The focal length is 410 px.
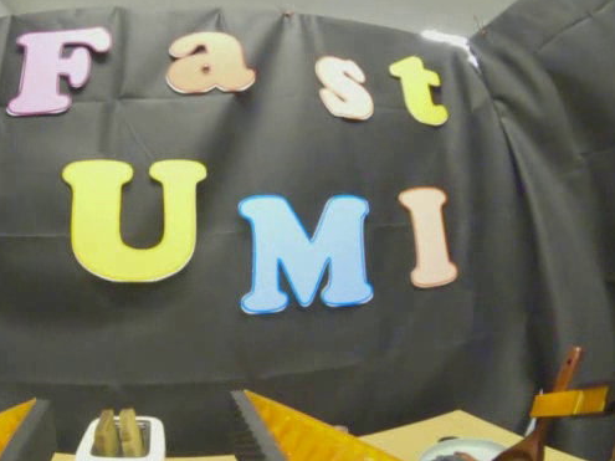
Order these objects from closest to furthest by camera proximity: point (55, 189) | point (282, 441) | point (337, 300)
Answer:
point (282, 441) < point (55, 189) < point (337, 300)

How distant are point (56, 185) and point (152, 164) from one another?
25.8 cm

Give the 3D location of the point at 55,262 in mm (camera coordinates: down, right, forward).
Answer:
(92, -590, 797)

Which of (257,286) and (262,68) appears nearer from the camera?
(257,286)

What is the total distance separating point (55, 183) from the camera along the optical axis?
84.0 cm

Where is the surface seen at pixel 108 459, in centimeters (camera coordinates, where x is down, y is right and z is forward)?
(39.2, -25.0, 44.3)

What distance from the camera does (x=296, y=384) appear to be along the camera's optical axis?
95.2 centimetres

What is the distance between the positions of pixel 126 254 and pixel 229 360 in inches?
15.33

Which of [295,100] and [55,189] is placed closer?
[55,189]

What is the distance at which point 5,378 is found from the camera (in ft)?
2.27

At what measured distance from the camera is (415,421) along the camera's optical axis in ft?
3.50

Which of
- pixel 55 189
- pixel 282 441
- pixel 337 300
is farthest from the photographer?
pixel 337 300

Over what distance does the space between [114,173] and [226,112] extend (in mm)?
358

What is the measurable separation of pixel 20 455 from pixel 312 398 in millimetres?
977

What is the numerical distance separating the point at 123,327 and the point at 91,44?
3.149 feet

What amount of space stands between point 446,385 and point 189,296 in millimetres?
865

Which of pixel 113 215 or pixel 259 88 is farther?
pixel 259 88

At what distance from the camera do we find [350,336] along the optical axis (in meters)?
1.02

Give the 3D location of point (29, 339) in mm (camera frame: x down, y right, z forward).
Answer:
(311, -634, 735)

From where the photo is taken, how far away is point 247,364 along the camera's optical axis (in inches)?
36.15

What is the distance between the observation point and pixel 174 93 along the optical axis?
3.259 ft

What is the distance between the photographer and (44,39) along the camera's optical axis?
3.005ft

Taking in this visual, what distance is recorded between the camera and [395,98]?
1.23m
